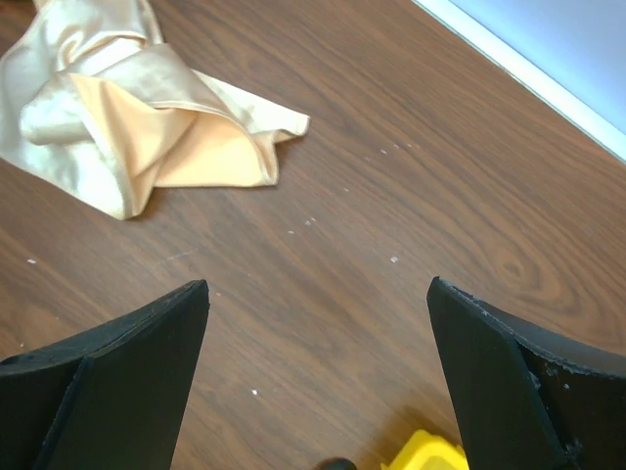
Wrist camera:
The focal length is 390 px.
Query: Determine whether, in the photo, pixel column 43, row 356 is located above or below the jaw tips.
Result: below
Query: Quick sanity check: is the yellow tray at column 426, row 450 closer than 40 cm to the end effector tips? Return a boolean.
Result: true
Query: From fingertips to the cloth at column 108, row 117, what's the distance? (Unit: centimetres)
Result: ~29.8 cm
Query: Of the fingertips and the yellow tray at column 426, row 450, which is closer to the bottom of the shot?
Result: the yellow tray at column 426, row 450
